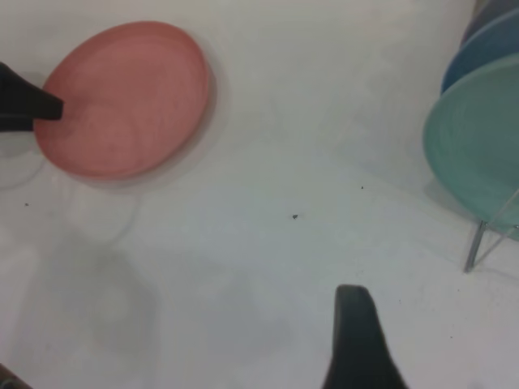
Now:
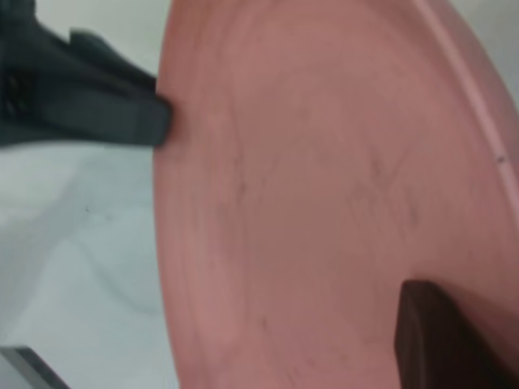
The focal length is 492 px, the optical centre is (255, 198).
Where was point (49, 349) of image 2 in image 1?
out of view
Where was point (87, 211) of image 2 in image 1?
[26, 210]
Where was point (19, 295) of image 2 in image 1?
out of view
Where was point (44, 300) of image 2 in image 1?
out of view
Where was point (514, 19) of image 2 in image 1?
[398, 92]
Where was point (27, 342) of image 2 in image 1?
out of view
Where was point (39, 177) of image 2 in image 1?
out of view
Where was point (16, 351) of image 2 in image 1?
out of view
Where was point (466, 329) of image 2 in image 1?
on the gripper
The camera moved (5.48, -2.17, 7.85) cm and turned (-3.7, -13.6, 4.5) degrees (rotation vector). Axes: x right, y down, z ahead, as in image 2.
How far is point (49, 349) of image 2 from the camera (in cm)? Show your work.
Same point in image 1: out of view, so can't triangulate
Estimated depth: about 44.8 cm
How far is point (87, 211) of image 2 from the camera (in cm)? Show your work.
Same point in image 1: (26, 210)
Lens distortion: small
Corrected for the turn = (26, 210) rotated by (3.7, 13.6, -4.5) degrees = (156, 191)
Disparity in x = 156 - 87 = 69 px
Pixels from centre = 156 - 255 = -99 px
Depth = (focal length * move right - pixels from centre * move ahead) / disparity = (492 * 5.48 - (-99) * 7.85) / 69 = (2696.16 - (-777.15)) / 69 = 3473.31 / 69 = 50.3 cm
